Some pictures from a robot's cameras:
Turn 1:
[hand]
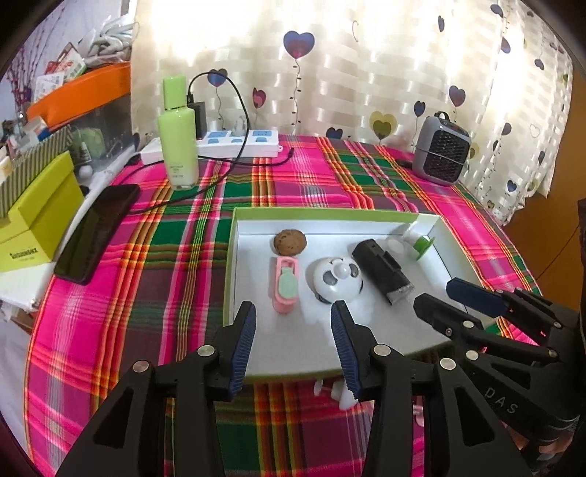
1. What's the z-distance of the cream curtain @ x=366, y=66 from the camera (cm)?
36.1 centimetres
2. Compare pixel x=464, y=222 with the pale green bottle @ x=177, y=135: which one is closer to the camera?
the pale green bottle @ x=177, y=135
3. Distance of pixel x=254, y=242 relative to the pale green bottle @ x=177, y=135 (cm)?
16.3 centimetres
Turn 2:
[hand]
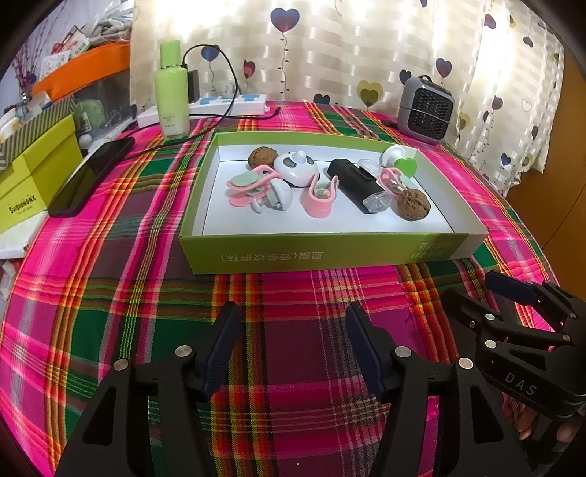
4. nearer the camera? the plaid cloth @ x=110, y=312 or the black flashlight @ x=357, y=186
the plaid cloth
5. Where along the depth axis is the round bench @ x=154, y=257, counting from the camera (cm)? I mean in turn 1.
19.7 centimetres
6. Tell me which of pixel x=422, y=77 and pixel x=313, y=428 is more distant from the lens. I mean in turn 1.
pixel x=422, y=77
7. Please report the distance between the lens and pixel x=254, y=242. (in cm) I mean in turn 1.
22.0 centimetres
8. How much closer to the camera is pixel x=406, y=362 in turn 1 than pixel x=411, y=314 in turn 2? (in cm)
6.5 centimetres
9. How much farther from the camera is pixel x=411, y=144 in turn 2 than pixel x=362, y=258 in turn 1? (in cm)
13.8 centimetres
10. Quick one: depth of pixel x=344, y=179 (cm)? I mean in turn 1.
33.0 centimetres
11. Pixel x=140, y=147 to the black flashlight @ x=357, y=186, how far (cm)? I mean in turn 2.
30.6 centimetres
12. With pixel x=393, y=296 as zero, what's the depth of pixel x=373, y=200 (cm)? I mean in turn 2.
3.8 centimetres
